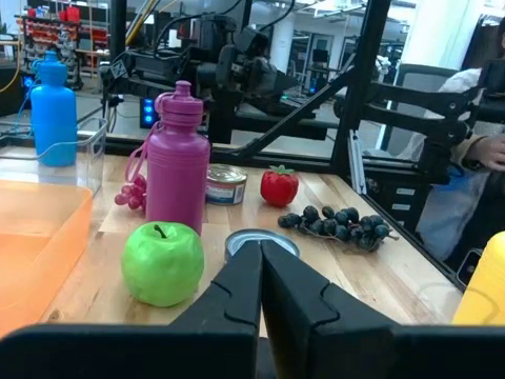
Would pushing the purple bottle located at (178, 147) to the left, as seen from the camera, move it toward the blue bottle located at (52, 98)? Yes.
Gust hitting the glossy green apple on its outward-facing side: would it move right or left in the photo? Right.
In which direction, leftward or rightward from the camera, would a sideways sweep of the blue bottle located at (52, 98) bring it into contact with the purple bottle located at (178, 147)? Rightward.
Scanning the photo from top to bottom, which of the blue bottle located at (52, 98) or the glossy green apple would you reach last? The glossy green apple.
